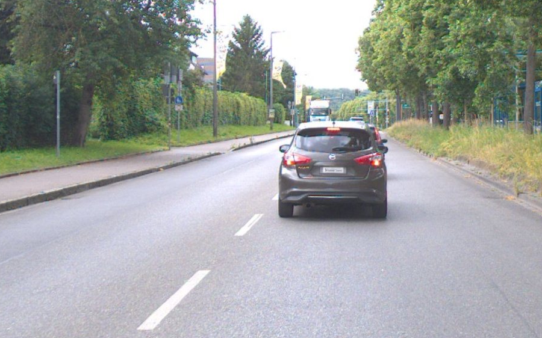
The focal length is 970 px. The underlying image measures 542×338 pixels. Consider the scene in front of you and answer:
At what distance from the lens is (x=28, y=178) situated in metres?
26.3

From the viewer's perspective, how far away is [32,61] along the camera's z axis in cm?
4098

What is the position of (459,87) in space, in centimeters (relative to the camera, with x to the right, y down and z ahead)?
(915, -376, 4652)

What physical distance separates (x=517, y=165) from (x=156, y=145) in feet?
89.9

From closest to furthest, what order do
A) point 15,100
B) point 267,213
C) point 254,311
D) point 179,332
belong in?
point 179,332, point 254,311, point 267,213, point 15,100

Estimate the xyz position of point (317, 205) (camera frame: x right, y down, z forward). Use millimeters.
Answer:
(727, 549, 15291)

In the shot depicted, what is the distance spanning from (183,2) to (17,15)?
20.3ft

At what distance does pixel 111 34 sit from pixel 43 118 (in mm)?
4017

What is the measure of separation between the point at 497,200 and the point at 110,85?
27.1m

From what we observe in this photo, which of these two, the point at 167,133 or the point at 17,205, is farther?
the point at 167,133

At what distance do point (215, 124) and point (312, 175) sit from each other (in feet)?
213

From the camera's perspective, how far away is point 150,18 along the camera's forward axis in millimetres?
39996

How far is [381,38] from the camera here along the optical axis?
75152 mm

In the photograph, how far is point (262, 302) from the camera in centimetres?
860

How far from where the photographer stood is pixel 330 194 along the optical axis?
589 inches

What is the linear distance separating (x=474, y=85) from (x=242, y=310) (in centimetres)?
4016

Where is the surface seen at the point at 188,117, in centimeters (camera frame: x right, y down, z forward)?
(-542, -326, 6520)

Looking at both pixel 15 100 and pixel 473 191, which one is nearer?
pixel 473 191

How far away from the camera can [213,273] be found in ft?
33.9

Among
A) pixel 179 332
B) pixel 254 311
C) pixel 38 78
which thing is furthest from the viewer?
pixel 38 78

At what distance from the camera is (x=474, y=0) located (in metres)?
25.0

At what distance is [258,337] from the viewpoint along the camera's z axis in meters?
7.20

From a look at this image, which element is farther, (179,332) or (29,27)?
(29,27)
